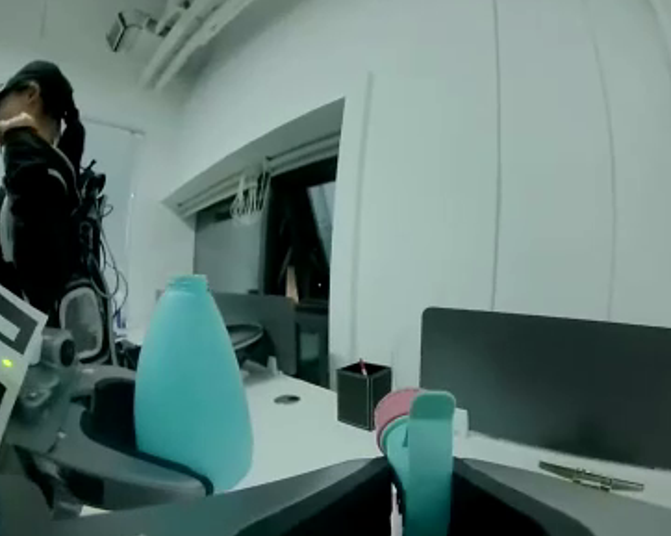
Query: Of the two, point (314, 347) and the bottle at pixel (189, 384), which one is farther back?
A: point (314, 347)
B: the bottle at pixel (189, 384)
Result: A
Query: Determine the distance from point (314, 347) to the bottle at pixel (189, 384).
A: 1.39 m
B: 0.84 m
C: 2.32 m
Result: A
Query: Would you say point (473, 358) lies more than 0.94 m from where the camera is?
A: No
B: Yes
Result: A
Query: Checking: how far is point (553, 145) from point (303, 297)?
A: 2.59 m
B: 1.51 m
Result: B
